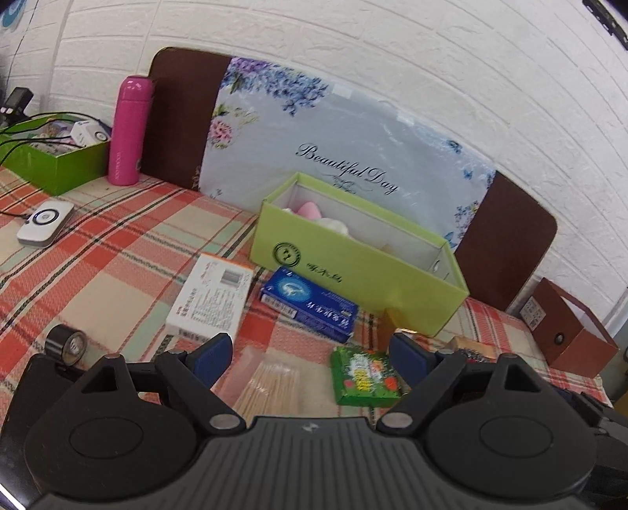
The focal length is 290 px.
Input: Moving the lime-green cardboard box at pixel (419, 280) horizontally to reach the blue box at pixel (291, 294): right or left?
Output: left
Input: Horizontal position check: is the lime-green cardboard box at pixel (419, 280) right or left of the white box at pixel (208, 307) in the image?
Output: right
